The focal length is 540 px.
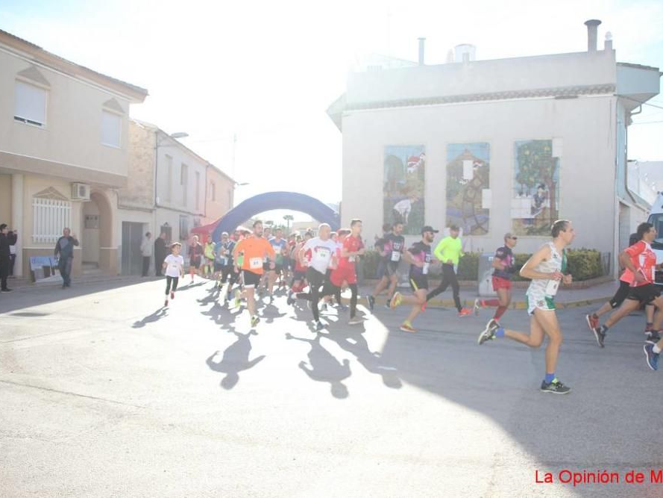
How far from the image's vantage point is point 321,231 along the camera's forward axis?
960 centimetres

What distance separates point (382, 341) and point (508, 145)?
12738mm

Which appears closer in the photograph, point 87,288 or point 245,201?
point 87,288

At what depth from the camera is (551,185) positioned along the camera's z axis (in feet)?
60.0

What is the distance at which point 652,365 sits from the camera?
20.9ft

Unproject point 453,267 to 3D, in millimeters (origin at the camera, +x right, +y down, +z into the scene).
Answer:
(2495, 381, 11058)

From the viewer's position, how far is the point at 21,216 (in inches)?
736

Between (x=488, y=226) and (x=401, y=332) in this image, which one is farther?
(x=488, y=226)

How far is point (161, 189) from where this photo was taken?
100 ft

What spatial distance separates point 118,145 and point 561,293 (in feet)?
58.6

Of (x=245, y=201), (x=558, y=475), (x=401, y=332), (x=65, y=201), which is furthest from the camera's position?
(x=245, y=201)

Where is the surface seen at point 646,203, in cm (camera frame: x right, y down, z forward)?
(1649, -238, 2828)

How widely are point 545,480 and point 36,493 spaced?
3147 millimetres

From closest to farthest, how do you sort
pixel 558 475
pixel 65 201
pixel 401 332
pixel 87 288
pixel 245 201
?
pixel 558 475
pixel 401 332
pixel 87 288
pixel 65 201
pixel 245 201

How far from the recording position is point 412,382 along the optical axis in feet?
19.2

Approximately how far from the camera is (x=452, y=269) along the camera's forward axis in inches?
432

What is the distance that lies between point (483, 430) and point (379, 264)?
1224 cm

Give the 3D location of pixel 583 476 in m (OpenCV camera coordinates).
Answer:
(1.63, 1.47, 3.49)

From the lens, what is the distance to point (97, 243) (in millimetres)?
25742

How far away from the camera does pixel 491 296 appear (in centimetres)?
1419

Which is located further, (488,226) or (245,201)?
(245,201)

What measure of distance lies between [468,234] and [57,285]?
13960 mm

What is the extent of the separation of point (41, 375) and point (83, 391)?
91 cm
